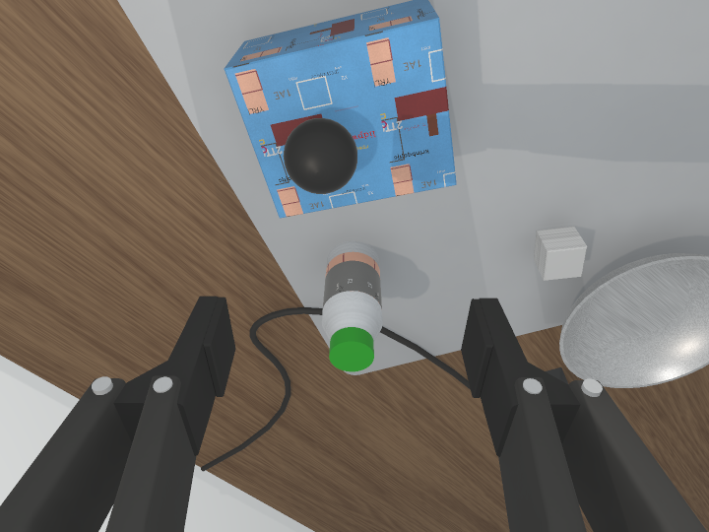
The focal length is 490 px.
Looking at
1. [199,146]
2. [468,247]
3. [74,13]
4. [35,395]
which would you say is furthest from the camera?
[35,395]

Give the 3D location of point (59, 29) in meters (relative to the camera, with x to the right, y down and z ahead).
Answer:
(-0.180, -0.145, 0.297)

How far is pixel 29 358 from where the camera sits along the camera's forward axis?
48.1 cm

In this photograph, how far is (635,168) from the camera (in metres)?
0.350

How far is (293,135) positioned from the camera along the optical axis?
0.815 feet

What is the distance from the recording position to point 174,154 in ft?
1.137

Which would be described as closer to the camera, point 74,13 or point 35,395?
point 74,13

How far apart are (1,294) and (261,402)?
0.262 m

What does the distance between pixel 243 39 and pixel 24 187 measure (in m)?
0.207

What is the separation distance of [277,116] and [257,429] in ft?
1.301

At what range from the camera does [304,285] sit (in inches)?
16.53

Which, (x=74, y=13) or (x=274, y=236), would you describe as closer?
(x=74, y=13)

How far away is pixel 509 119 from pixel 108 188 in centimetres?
29.4

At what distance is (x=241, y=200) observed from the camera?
369 millimetres

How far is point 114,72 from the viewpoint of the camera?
1.024 feet

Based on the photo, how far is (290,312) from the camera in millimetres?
432

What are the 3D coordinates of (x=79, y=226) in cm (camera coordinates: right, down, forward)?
(-21.8, -3.2, 38.5)
